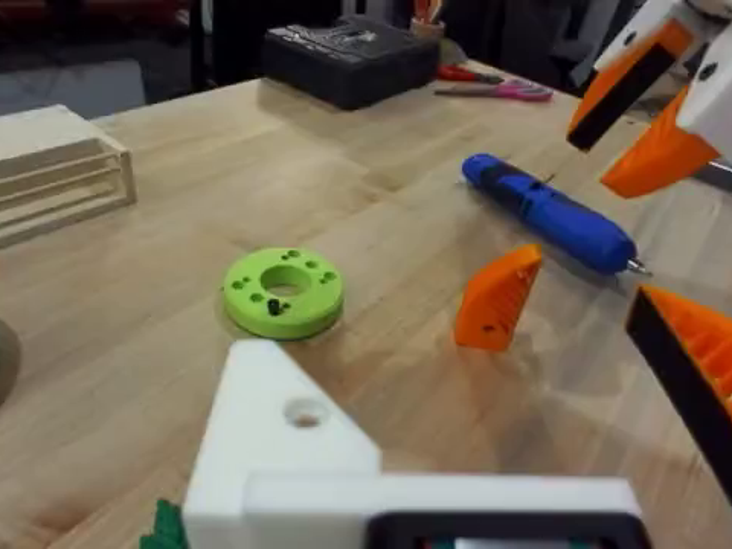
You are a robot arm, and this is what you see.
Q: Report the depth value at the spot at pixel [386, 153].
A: 25.8 in.
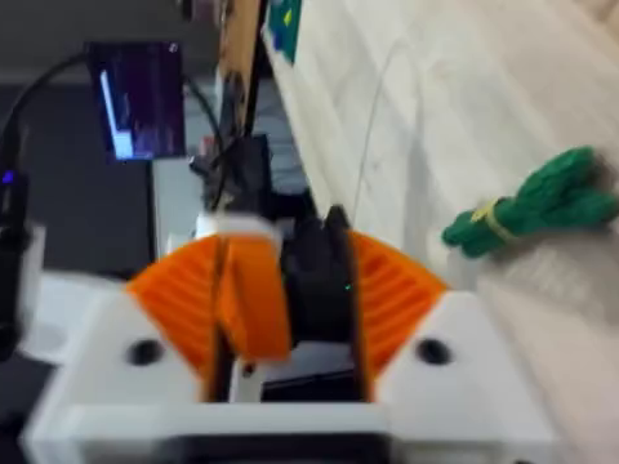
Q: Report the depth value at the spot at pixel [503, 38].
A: 10.5 in.
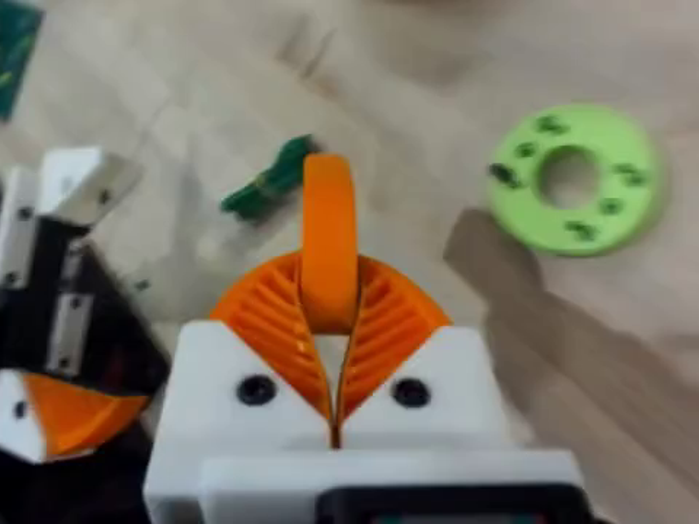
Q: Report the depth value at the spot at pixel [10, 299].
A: 11.7 in.
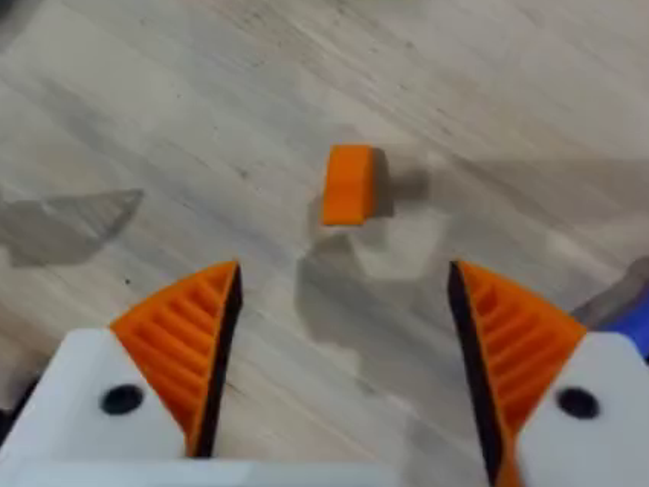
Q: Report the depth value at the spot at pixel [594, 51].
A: 12.4 in.
